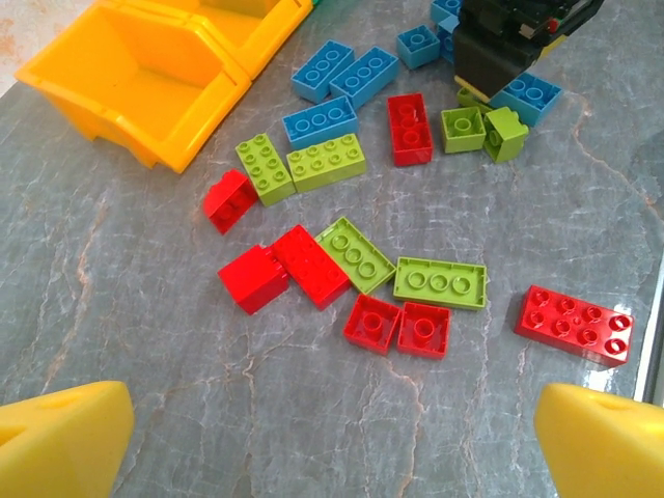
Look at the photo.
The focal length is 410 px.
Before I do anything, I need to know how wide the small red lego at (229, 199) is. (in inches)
Close to 1.8 in.
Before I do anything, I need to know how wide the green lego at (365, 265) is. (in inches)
Close to 1.2 in.
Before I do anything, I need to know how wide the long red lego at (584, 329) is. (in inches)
Close to 1.3 in.
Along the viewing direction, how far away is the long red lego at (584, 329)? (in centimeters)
It's about 26.0 cm away.
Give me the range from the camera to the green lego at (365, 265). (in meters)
That's 0.316 m.
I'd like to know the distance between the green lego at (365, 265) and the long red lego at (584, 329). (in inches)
The distance is about 6.0 in.
